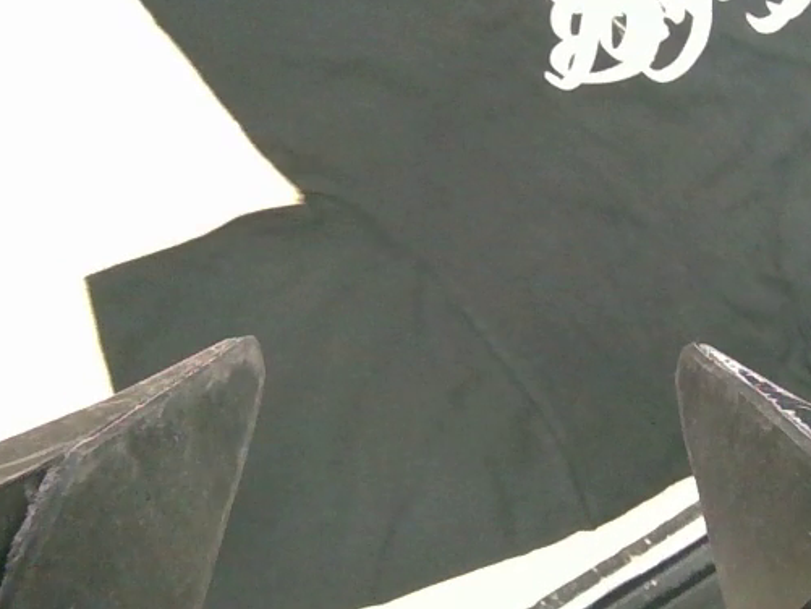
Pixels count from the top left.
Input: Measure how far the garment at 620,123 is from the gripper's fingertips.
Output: About 22.7 cm from the garment at 620,123.
